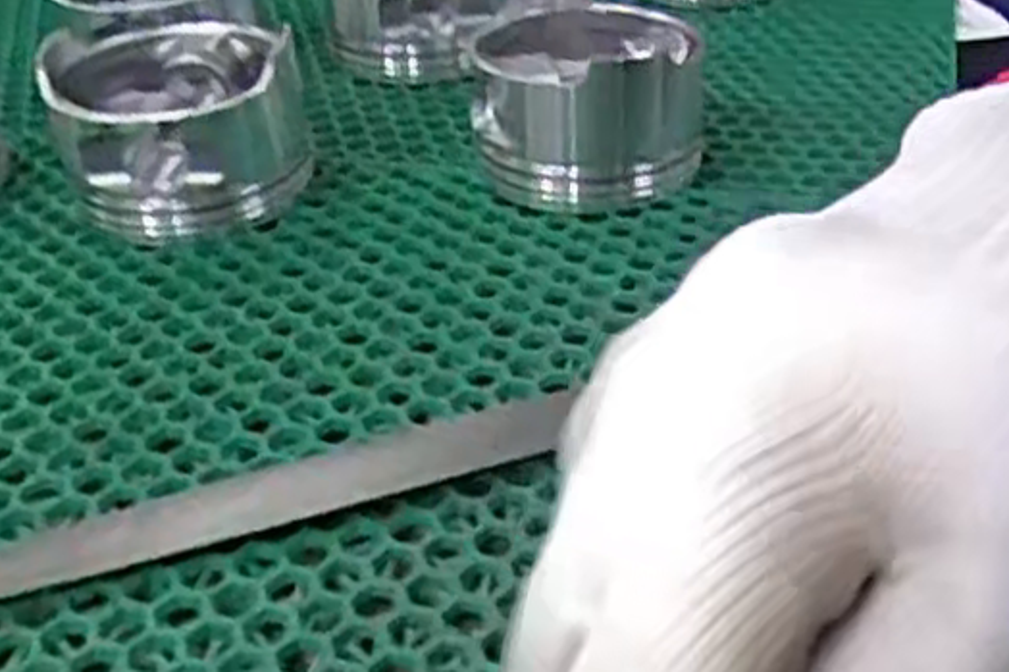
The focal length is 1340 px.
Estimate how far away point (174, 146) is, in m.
0.419
